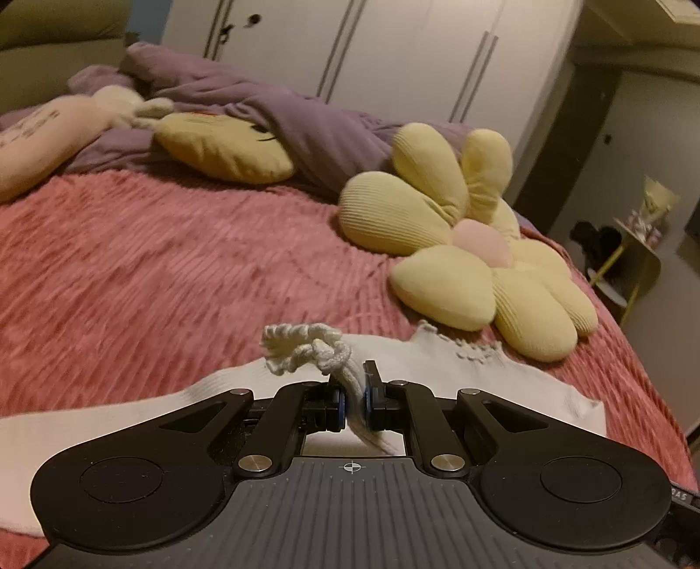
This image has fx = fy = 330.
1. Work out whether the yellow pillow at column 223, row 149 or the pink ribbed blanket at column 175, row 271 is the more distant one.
the yellow pillow
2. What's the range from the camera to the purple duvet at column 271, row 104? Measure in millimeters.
~578 mm
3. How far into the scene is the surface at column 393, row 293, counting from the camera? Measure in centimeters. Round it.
~42 cm
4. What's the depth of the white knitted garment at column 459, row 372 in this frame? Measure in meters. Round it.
~0.33 m
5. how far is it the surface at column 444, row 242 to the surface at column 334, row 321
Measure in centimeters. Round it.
~27 cm
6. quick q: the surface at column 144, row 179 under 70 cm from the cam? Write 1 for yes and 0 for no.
1
